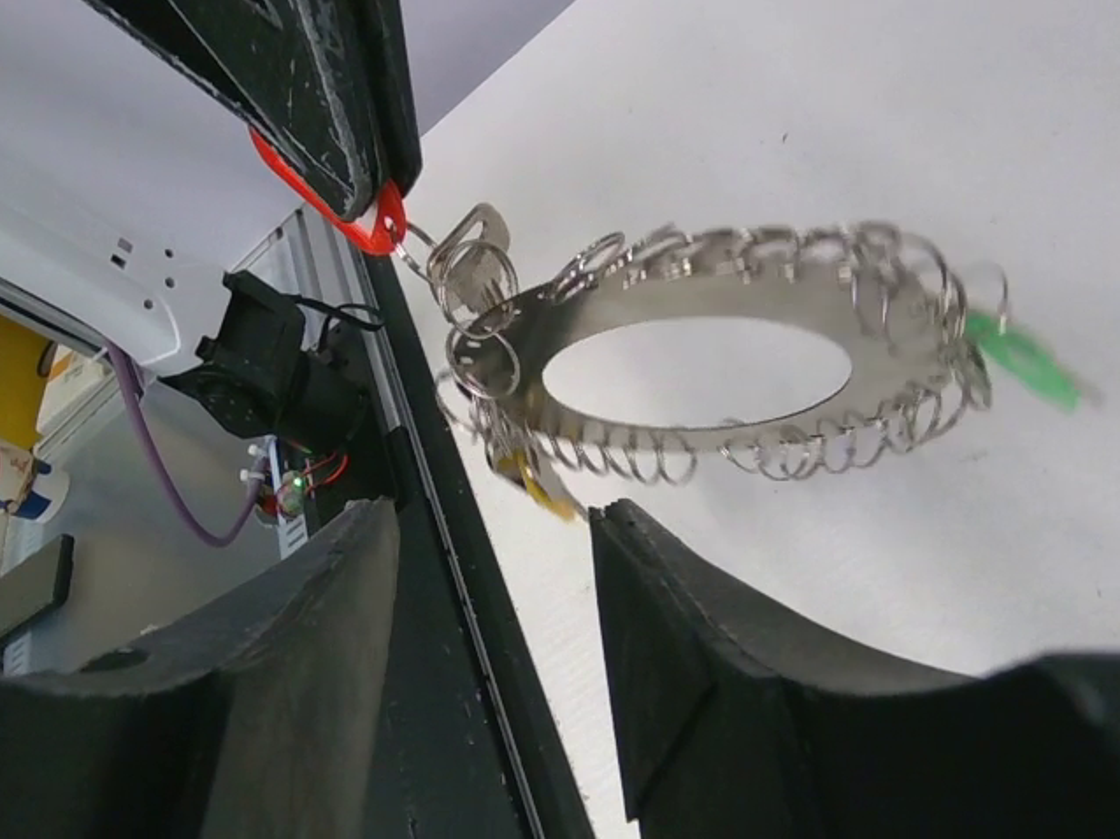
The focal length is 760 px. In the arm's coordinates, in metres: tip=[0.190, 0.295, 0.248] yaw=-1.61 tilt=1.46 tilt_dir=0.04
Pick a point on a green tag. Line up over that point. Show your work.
Green tag: pixel (1012, 348)
Going straight down, the gripper lands at: (819, 712)
Error right in the picture: about 0.113 m
Error up in the picture: about 0.138 m
Picture right, in the arm's axes = (cos(yaw), sin(yaw)) = (cos(-1.61), sin(-1.61)) = (-0.039, -0.999)
Picture up, in the arm's axes = (-sin(yaw), cos(yaw)) = (0.999, -0.039)
Move = error right * picture right + error up * picture up = 0.113 * (-0.039, -0.999) + 0.138 * (0.999, -0.039) = (0.133, -0.118) m
Goal = tip + move = (0.190, 0.295) + (0.133, -0.118) = (0.323, 0.177) m
Length of the move = sqrt(0.133^2 + (-0.118)^2) = 0.178 m
Lined up before the move (within 0.02 m)? 0.178 >= 0.02, so no
